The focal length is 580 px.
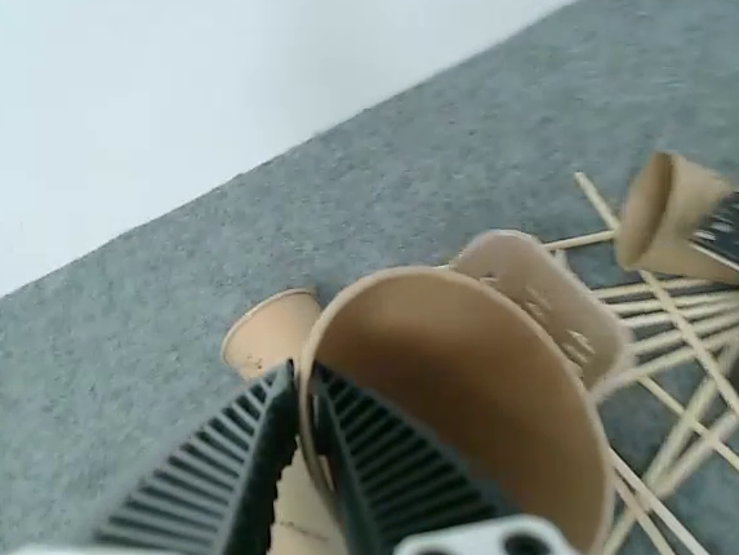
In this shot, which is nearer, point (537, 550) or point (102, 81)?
point (537, 550)

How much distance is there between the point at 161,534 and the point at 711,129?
445 millimetres

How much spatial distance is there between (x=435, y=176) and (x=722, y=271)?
0.20 metres

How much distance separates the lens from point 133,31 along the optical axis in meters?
0.38

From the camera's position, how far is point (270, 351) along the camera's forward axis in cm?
35.9

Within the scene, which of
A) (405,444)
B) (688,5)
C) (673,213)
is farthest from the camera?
(688,5)

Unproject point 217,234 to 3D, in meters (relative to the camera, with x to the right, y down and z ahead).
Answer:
(-0.121, -0.034, 0.461)

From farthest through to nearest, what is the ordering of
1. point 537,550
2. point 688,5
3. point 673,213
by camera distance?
point 688,5 > point 673,213 > point 537,550

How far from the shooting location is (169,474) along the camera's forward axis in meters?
0.09

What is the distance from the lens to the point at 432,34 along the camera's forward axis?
1.531 feet

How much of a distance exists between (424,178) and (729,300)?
212 millimetres

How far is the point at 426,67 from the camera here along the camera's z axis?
19.36 inches

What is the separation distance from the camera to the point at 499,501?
87 mm

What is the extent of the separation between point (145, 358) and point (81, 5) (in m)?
0.24

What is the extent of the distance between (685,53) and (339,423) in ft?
1.50

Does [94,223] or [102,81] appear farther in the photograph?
[94,223]

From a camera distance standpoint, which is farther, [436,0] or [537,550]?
[436,0]

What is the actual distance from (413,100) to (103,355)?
0.31 meters

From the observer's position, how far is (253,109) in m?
0.46

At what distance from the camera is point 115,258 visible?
1.541 feet

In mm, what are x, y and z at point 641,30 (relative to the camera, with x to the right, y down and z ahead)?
(211, -192, 460)

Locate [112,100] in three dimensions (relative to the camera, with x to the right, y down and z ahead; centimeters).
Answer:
(-18.4, -12.7, 41.3)

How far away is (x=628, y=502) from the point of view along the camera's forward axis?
0.32 m
